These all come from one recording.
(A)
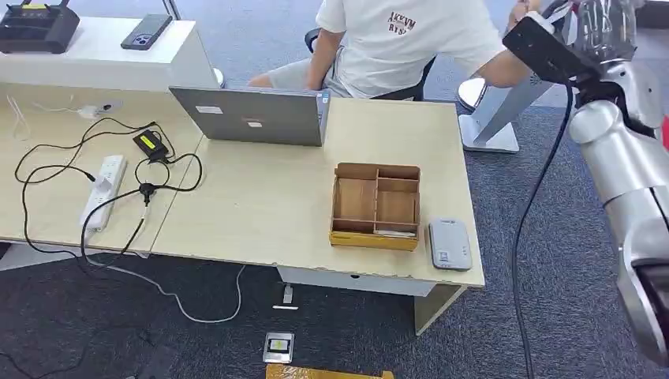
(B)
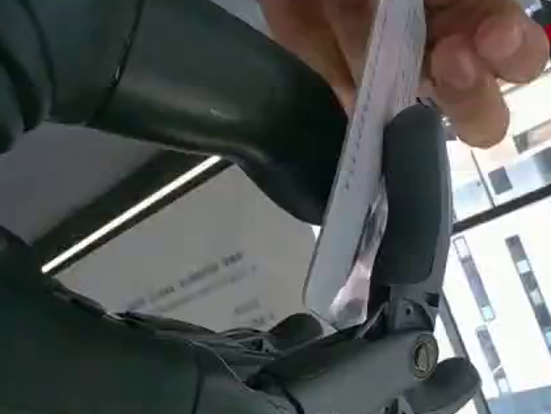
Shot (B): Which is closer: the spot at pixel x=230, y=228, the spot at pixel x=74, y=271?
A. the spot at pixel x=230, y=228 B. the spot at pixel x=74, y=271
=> A
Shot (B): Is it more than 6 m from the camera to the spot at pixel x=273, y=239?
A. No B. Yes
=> A
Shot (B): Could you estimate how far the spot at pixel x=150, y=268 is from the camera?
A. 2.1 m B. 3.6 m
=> B
